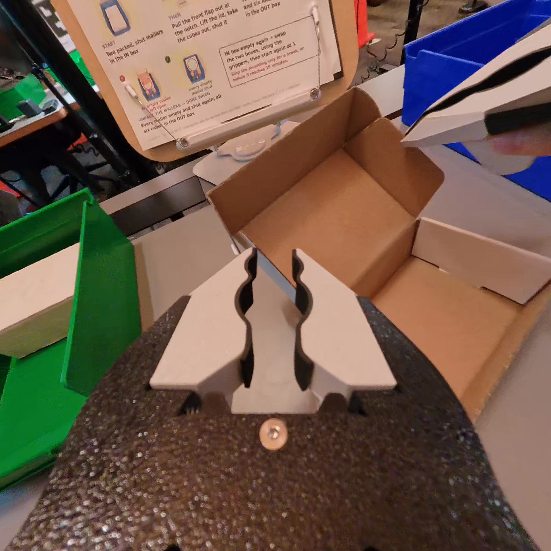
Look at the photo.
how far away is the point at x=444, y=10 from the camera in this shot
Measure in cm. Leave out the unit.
256.8
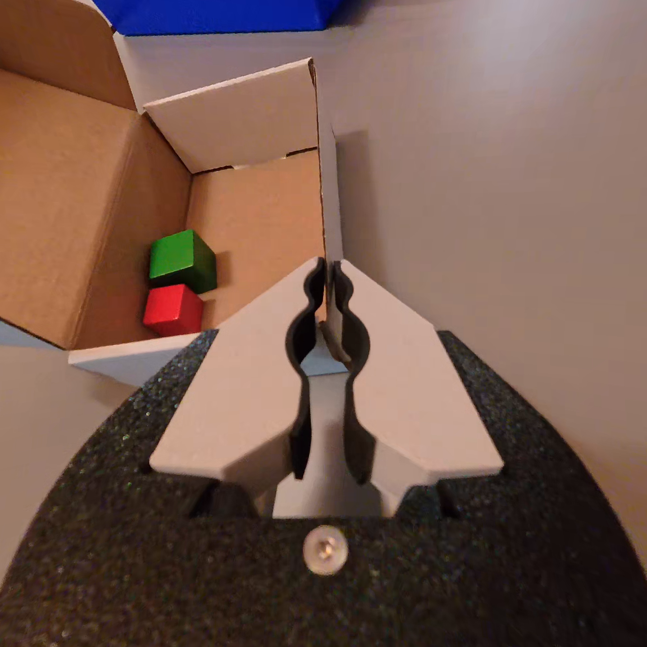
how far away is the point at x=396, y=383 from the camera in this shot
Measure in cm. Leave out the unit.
8.2
